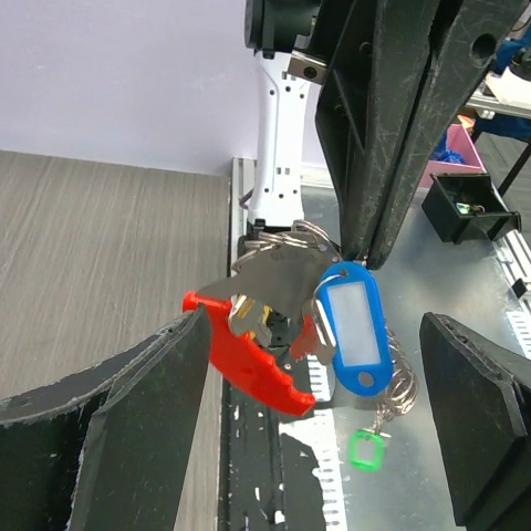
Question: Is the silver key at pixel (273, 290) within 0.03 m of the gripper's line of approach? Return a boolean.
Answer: True

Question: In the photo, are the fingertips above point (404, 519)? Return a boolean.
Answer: True

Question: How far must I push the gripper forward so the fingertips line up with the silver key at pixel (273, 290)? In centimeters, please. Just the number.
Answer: 2.0

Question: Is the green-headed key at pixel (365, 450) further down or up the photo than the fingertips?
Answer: Down

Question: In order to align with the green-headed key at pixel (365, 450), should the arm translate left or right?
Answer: right

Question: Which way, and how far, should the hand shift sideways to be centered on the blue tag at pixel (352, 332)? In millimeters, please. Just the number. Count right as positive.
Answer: 12

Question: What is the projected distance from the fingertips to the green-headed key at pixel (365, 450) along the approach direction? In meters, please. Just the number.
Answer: 0.084

